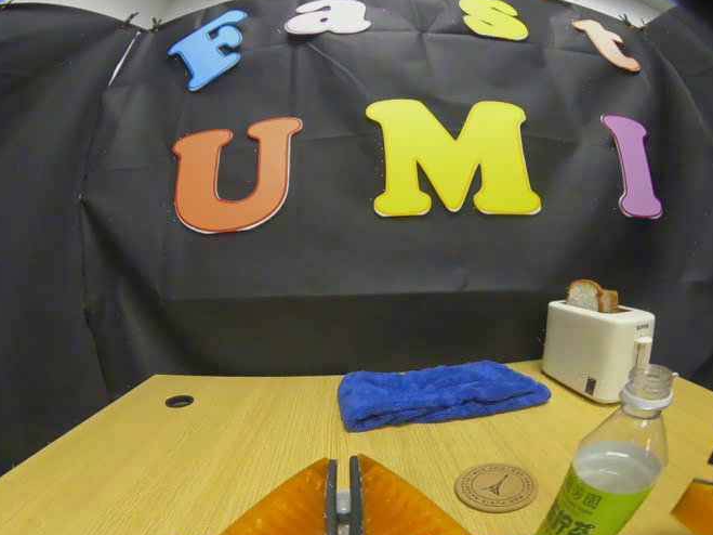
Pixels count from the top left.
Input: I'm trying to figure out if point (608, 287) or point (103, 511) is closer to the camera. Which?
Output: Point (103, 511)
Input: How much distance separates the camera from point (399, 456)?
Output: 34.1 cm
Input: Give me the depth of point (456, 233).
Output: 62.3 cm
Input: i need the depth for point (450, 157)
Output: 62.6 cm
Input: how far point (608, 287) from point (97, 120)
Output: 131.9 cm
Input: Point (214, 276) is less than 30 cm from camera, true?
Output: No
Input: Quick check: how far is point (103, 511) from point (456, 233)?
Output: 70.3 cm
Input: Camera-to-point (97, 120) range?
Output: 66.5 cm
